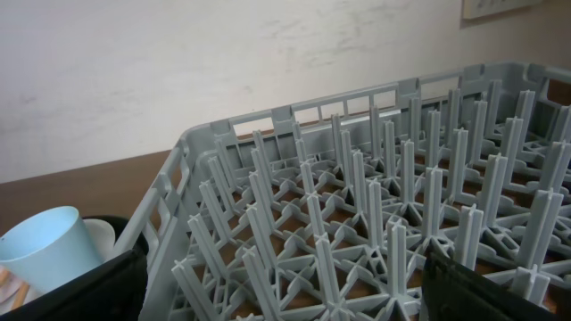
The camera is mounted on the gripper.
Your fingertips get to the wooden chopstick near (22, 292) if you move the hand 29.7 centimetres to the left, 20.3 centimetres down and 16.1 centimetres forward.
